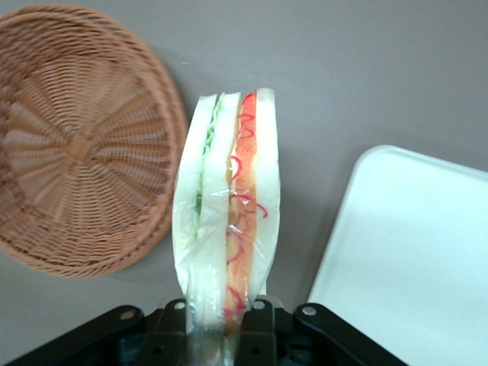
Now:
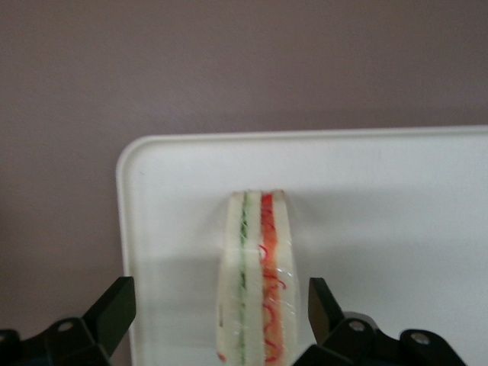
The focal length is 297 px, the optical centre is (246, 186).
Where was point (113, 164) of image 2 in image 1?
[350, 156]
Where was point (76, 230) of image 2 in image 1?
[301, 195]
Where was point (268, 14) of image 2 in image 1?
out of view
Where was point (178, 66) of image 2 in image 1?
[433, 100]
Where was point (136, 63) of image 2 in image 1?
[401, 87]
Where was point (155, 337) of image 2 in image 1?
[326, 293]
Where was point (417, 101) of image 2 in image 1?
out of view
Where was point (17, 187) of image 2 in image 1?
hidden
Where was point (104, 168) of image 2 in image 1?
[342, 157]
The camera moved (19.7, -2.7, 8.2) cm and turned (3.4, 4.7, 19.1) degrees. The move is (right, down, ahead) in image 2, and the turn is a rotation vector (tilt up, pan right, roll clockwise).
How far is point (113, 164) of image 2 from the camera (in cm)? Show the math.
In image 1: (350, 156)
Lens distortion: small
With the camera's turn undone = (350, 156) rotated by (-3.4, -4.7, -19.1) degrees = (311, 146)
Parallax in x = 311 - 113 = 198 px
Pixels from centre = 311 - 246 = 65 px
Depth = (focal length × move right - pixels from centre × move ahead) / parallax = (297 × 19.7 - 65 × 8.2) / 198 = (5850.9 - 533) / 198 = 5317.9 / 198 = 26.9 cm
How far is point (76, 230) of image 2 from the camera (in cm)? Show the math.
In image 1: (301, 195)
Lens distortion: small
With the camera's turn undone = (301, 195) rotated by (-3.4, -4.7, -19.1) degrees = (279, 198)
Parallax in x = 279 - 76 = 203 px
Pixels from centre = 279 - 246 = 33 px
Depth = (focal length × move right - pixels from centre × move ahead) / parallax = (297 × 19.7 - 33 × 8.2) / 203 = (5850.9 - 270.6) / 203 = 5580.3 / 203 = 27.5 cm
